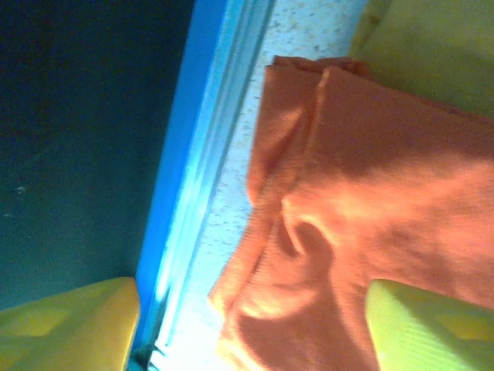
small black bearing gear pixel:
no small black bearing gear visible
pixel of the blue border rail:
x=181, y=193
